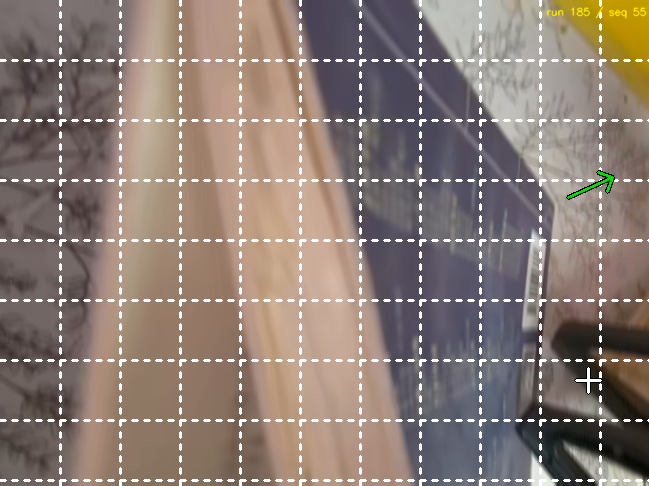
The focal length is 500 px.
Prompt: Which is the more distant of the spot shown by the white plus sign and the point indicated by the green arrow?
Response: The point indicated by the green arrow.

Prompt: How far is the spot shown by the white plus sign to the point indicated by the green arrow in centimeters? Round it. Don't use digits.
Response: Ten centimetres.

